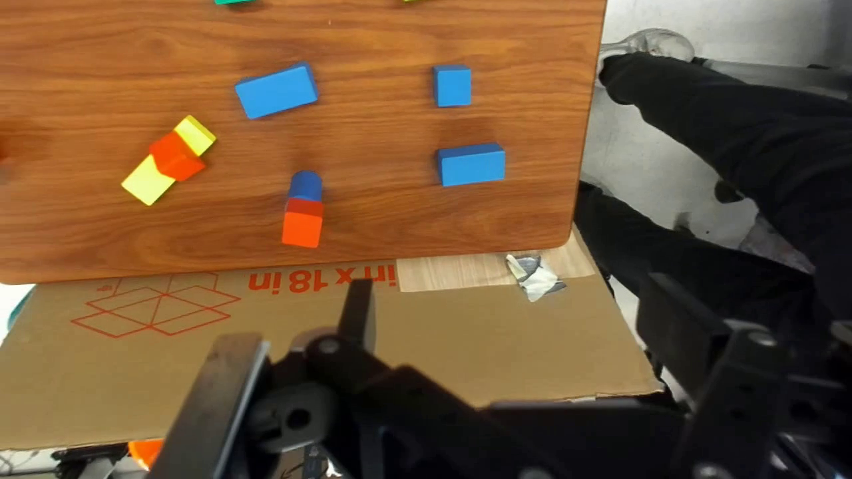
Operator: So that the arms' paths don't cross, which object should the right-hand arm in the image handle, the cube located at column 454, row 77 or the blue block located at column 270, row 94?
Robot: the cube
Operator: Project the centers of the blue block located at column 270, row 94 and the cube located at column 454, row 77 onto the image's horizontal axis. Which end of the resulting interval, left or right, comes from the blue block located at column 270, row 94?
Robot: left
